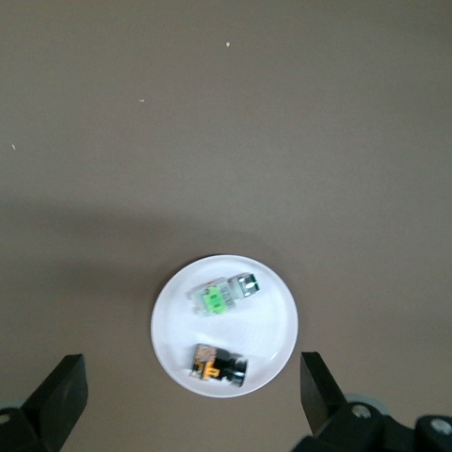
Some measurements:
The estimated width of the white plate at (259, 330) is 0.19 m.
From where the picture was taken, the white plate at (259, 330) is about 0.48 m away.
